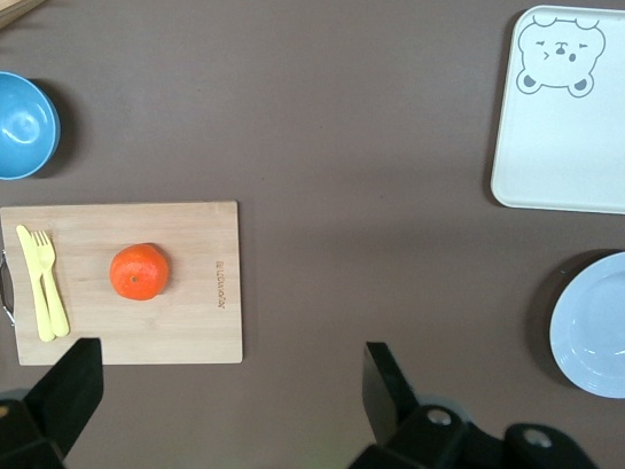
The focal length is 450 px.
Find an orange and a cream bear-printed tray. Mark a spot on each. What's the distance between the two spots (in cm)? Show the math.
Orange: at (139, 267), depth ≈ 56.8 cm
Cream bear-printed tray: at (560, 153), depth ≈ 60.8 cm
Offset across the image ≈ 58.8 cm
Depth offset = 60.8 - 56.8 = 4.0 cm
Total distance = sqrt(offset across the image^2 + depth offset^2) = sqrt(58.8^2 + 4.0^2) = 58.9 cm
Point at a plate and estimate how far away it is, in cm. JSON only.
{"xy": [587, 320], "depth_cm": 63.8}
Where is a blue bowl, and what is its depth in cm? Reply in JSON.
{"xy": [4, 122], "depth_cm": 59.0}
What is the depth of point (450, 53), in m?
0.59
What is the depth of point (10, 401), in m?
0.12
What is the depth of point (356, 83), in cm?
59.9
